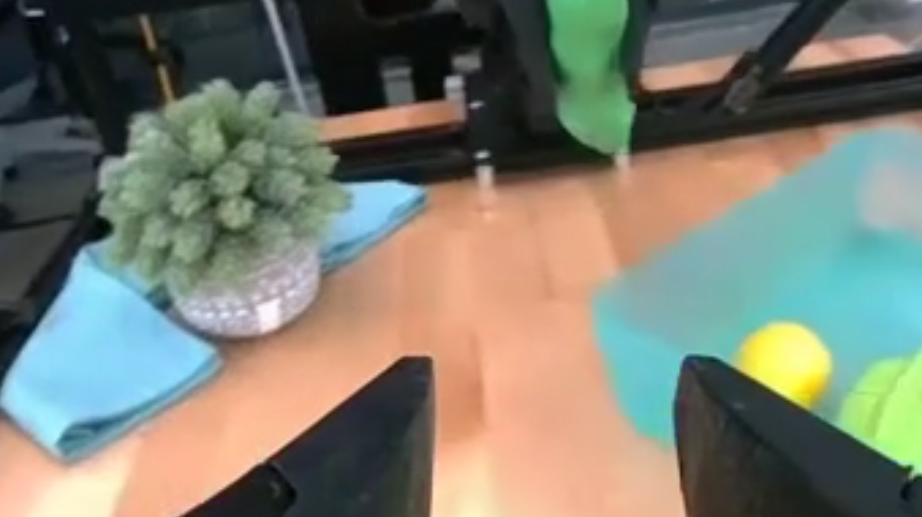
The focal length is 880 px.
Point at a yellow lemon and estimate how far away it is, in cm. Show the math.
Pixel: (779, 357)
Edge pixels: (752, 336), (826, 382)
Apparent span = √((826 − 752)² + (382 − 336)²) = 87 px
True span ≈ 3.8 cm
Depth = focal length × true span ÷ apparent span = 880 × 3.8 ÷ 87 = 38.4 cm
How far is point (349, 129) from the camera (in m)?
0.818
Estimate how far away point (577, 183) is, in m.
0.668
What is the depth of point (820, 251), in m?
0.532
